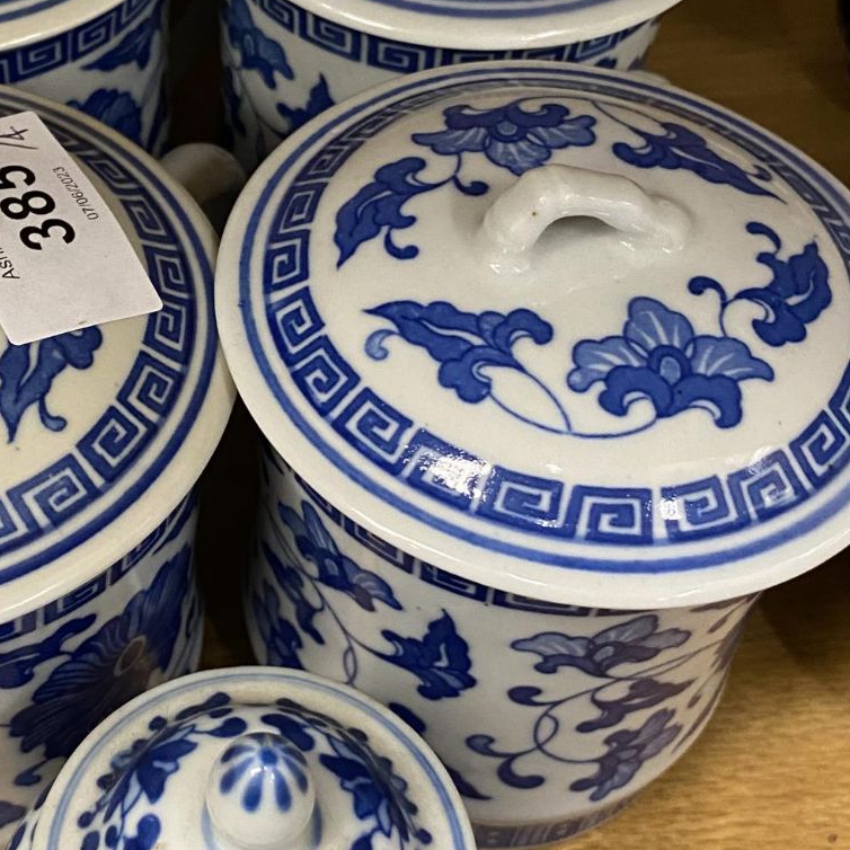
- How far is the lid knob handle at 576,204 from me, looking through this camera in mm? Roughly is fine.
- about 297 mm
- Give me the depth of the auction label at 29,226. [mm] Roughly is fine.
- about 316 mm
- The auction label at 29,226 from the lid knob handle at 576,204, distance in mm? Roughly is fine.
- about 72 mm
